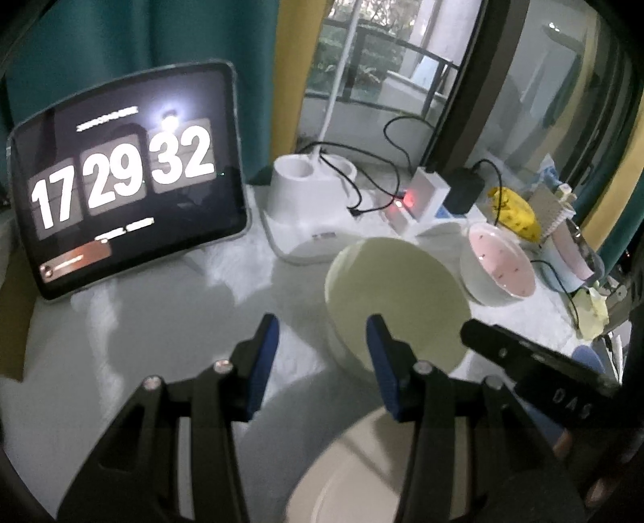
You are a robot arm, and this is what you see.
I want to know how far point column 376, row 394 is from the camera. 17.5 centimetres
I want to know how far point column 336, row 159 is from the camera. 25.8 centimetres
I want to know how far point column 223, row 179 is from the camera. 20.8 centimetres
